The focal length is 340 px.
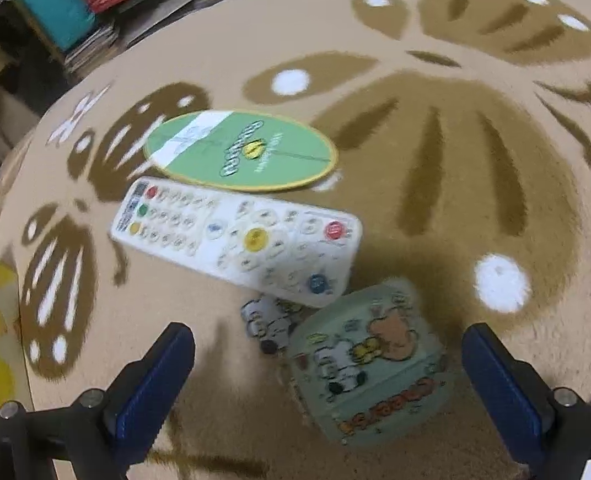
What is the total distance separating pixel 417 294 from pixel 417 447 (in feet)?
0.210

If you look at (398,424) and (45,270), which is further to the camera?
(45,270)

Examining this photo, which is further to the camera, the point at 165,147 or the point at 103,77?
the point at 103,77

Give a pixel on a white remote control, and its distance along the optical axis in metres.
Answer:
(241, 240), 0.152 metres

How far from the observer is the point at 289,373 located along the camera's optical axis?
0.136 meters

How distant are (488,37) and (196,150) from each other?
21.5 centimetres

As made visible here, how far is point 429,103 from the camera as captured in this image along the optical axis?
0.566ft

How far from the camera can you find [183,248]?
162 millimetres

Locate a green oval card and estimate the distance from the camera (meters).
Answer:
[241, 149], 0.186 meters

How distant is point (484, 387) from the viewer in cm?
8.3

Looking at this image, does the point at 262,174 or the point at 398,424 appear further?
the point at 262,174

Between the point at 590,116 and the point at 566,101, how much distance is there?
0.018 meters

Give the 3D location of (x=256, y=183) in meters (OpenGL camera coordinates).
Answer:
(-0.020, 0.029, -0.173)

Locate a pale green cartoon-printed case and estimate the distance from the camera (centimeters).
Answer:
[374,364], 10.7 centimeters

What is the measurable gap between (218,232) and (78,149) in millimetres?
218

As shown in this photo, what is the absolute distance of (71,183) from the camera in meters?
0.246

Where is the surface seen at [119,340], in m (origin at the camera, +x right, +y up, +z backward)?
(-0.100, -0.057, -0.169)

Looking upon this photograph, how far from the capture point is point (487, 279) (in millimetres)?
126

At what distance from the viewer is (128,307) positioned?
17.7 centimetres

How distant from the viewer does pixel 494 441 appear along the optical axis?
9.8cm
